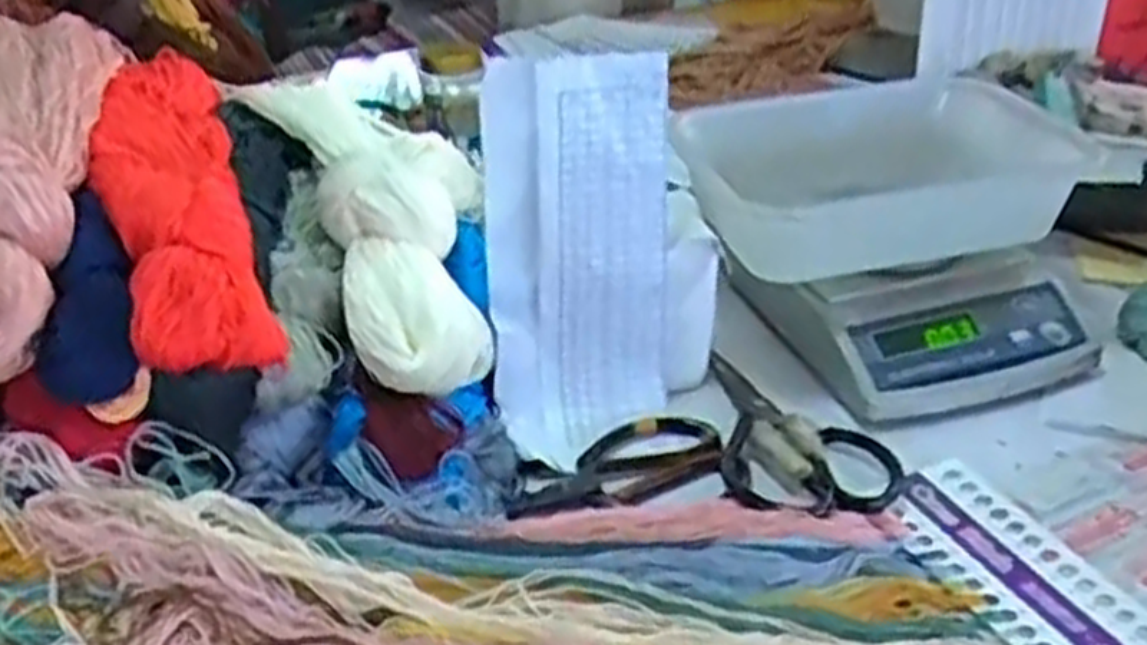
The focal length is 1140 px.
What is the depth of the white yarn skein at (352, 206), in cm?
72.8
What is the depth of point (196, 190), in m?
0.641
